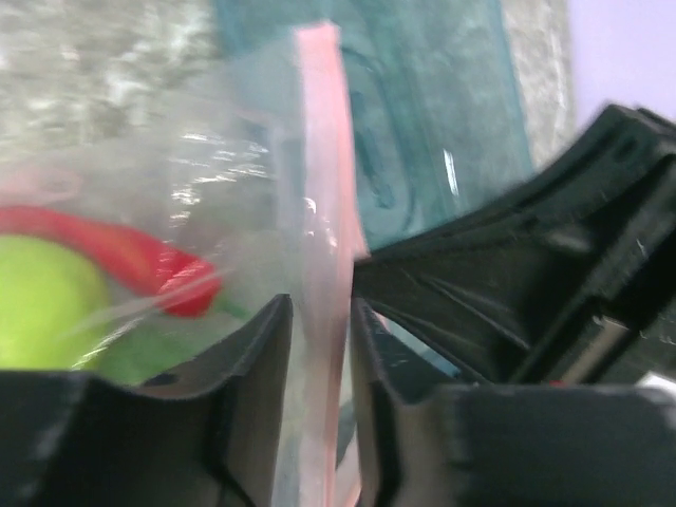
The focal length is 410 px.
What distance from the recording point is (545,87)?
0.531m

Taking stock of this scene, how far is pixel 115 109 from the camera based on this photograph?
255mm

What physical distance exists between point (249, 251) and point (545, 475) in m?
0.294

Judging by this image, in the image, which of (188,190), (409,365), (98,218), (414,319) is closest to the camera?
(409,365)

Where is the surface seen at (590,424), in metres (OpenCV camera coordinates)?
(0.019, 0.013, 0.031)

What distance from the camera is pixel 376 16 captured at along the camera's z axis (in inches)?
14.35

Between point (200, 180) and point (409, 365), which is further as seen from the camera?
point (200, 180)

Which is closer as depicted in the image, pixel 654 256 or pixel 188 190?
pixel 654 256

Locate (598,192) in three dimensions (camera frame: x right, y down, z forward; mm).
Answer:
(76, -18, 119)

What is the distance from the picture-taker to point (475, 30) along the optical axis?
0.443m

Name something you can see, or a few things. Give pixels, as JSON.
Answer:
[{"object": "red pepper", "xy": [160, 269]}, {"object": "strip", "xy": [319, 311]}, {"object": "pink zipper", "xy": [322, 158]}]

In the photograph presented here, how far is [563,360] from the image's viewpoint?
13.3cm

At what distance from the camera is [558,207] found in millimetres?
129

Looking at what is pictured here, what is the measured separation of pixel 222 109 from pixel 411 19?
0.709 ft

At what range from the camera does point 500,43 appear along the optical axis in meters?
0.469

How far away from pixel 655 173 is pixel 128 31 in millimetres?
287

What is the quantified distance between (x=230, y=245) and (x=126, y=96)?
117 millimetres

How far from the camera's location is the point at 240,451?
0.073 metres
